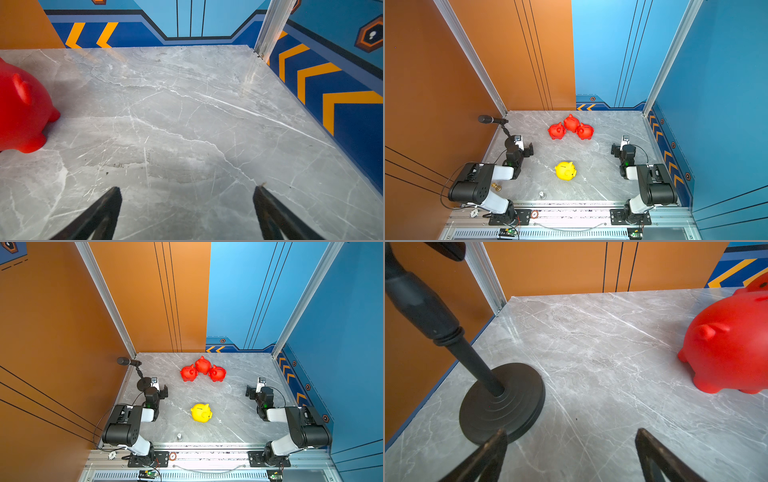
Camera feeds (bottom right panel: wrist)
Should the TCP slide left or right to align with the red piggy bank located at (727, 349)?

Right.

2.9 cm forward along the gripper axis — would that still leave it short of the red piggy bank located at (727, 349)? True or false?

True.

